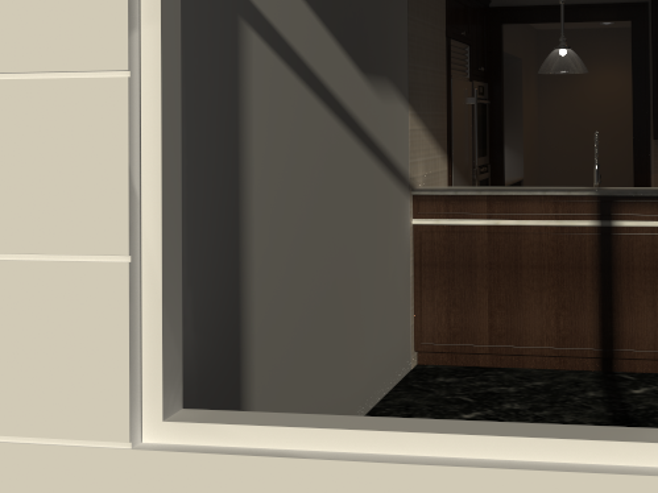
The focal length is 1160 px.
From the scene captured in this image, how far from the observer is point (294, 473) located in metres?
3.36

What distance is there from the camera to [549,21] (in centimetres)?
1009

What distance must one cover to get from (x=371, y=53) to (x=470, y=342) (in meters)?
2.02

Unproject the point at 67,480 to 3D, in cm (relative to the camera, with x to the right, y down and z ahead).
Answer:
(-75, 67, 355)

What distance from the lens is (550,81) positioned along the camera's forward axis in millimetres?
13589

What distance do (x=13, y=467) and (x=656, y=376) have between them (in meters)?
4.37

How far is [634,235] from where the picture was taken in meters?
6.87

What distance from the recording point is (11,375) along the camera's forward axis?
3.57 m

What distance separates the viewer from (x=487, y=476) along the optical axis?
10.5 ft

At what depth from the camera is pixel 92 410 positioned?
11.5ft

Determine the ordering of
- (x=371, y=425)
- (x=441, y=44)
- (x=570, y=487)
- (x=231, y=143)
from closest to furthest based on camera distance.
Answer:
1. (x=570, y=487)
2. (x=371, y=425)
3. (x=231, y=143)
4. (x=441, y=44)

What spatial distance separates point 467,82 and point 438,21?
1.22 metres

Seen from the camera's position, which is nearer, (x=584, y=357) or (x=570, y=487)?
(x=570, y=487)

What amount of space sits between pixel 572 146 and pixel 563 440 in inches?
423

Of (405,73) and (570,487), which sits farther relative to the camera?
(405,73)

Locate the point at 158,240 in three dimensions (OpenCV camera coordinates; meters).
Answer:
(-0.50, -0.02, 3.48)

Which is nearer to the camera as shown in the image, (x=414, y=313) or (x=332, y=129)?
(x=332, y=129)

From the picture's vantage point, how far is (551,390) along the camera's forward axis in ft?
21.7

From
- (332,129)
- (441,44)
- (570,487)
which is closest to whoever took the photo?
(570,487)

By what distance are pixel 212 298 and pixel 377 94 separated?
2.51 m

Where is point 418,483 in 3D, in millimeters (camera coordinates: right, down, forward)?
(246, 635, 3264)

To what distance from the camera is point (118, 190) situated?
11.2 feet

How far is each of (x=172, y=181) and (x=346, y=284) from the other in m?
2.36
